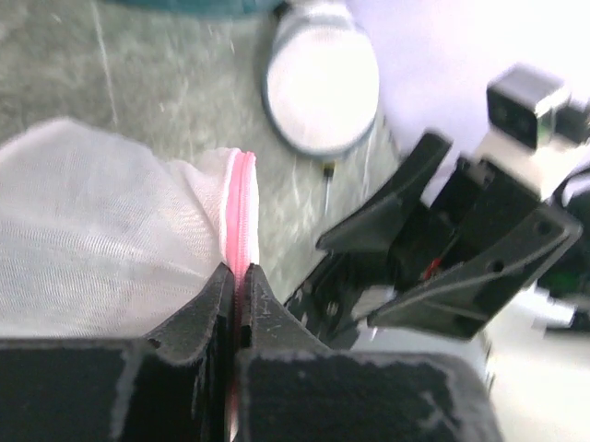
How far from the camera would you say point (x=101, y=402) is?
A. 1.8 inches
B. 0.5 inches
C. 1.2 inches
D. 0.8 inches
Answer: C.
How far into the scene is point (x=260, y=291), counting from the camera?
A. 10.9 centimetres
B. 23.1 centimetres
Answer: A.
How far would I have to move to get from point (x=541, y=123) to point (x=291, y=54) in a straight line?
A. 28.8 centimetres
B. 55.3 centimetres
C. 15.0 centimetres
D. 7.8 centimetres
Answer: A.
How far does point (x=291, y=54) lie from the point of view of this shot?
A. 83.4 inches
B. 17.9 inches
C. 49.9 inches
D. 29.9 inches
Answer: B.
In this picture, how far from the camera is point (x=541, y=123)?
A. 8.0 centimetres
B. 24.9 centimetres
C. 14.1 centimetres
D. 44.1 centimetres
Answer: B.
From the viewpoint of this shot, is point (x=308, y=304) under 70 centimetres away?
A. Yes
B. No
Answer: A.
